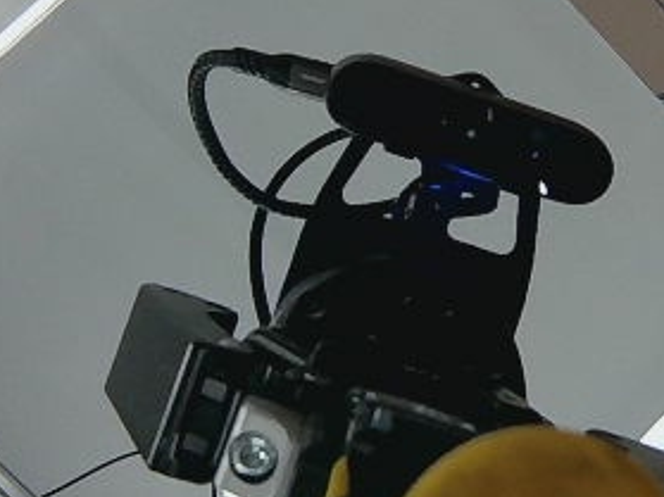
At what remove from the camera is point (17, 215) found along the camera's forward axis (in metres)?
2.59

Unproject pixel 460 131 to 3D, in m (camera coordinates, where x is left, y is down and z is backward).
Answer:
(-0.037, -0.034, -0.319)

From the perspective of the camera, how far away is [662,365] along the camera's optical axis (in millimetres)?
2643

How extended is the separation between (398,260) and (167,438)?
0.09 m

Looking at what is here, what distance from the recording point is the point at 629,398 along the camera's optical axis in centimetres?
265.2

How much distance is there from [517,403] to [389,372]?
35mm

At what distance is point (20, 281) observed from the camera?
8.549 ft

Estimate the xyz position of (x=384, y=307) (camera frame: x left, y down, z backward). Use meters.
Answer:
(-0.014, 0.016, -0.301)

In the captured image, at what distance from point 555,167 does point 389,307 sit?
0.07 m

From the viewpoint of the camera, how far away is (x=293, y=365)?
254 mm

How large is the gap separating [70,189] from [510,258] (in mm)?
2359

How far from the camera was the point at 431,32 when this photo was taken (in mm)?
2553

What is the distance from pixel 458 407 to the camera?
0.25 meters

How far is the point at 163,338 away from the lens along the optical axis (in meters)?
0.26

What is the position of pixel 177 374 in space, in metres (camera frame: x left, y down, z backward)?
(0.033, 0.027, -0.243)

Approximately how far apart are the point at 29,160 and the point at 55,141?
0.07 meters

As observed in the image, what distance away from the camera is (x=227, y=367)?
0.802 feet
